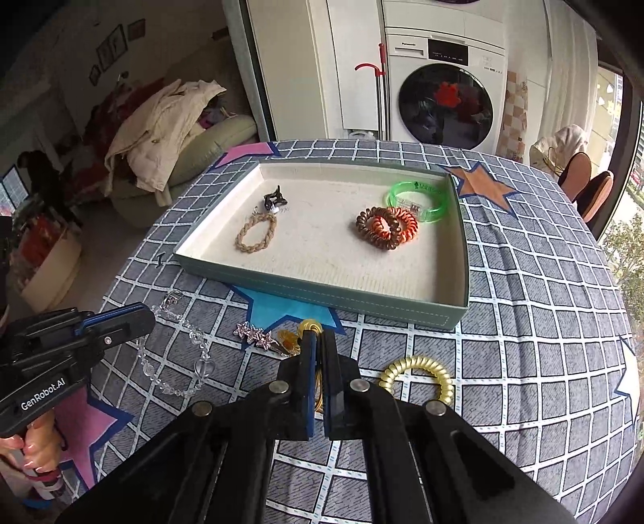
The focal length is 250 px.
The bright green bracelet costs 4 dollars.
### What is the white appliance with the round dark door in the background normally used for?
Washing or drying clothes

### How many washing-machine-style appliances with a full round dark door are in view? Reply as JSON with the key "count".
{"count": 1}

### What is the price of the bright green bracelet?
The bright green bracelet costs 4 dollars.

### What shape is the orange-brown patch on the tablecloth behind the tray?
A star

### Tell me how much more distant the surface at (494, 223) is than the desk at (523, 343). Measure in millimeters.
95

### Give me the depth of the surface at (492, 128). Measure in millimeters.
849

